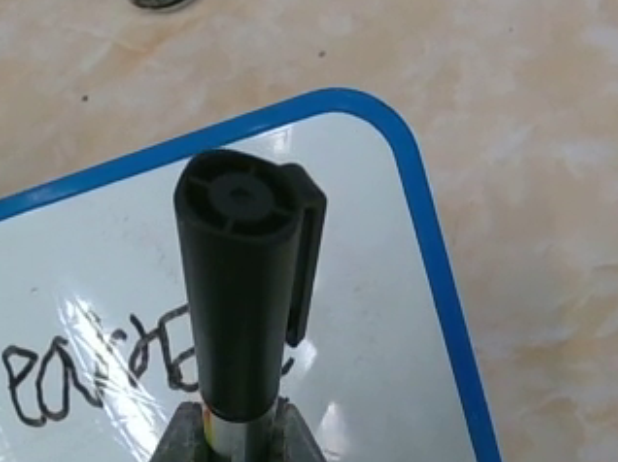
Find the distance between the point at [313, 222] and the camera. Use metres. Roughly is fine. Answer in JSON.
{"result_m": 0.08}
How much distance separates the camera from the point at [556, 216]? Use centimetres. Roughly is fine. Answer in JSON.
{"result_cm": 32}
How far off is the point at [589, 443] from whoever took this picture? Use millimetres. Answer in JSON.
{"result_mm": 271}
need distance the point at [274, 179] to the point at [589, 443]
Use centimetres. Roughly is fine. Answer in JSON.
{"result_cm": 24}
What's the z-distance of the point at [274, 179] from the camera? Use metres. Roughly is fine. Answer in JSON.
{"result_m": 0.07}
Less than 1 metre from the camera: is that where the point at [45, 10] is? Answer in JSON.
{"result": true}
